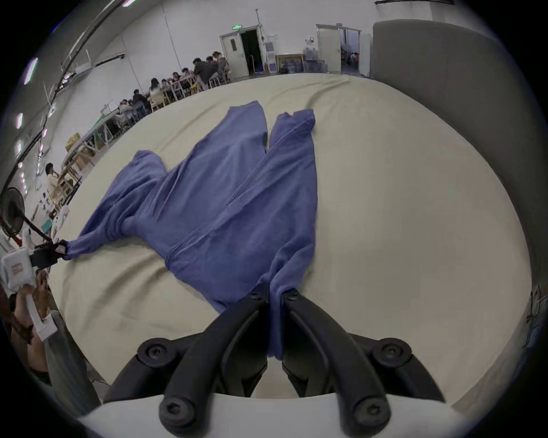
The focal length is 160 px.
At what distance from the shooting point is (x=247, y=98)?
1.473ft

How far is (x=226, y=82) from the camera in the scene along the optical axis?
384.8cm

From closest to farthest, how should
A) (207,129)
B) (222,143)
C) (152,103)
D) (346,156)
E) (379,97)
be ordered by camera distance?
(346,156) → (222,143) → (207,129) → (379,97) → (152,103)

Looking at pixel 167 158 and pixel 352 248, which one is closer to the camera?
pixel 352 248

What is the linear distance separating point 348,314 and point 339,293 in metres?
0.02

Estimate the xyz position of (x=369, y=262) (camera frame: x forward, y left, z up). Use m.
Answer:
(0.125, -0.085, -0.038)

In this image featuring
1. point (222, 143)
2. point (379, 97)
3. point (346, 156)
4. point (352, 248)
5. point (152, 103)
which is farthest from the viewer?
point (152, 103)

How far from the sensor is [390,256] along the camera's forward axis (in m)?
0.12

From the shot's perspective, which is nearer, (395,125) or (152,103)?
(395,125)

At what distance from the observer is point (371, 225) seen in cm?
14.4

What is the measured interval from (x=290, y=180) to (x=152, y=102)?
5948 millimetres

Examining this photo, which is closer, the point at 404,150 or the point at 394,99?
the point at 404,150

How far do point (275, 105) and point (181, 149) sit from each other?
0.850 feet

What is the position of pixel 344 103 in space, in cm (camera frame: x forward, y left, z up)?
(34.4, -19.3, 31.9)

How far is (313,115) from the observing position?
26.9 cm

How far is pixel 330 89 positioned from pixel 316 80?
0.22 meters

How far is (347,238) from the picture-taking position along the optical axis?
14.4 cm

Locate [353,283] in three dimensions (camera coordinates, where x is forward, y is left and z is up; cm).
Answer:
(12.1, -6.8, -5.5)

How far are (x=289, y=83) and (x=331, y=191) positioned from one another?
69.2cm

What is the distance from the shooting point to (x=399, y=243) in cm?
12.8

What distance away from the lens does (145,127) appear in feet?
2.00

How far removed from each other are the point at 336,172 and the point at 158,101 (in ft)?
19.28

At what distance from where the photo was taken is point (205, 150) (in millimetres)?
253
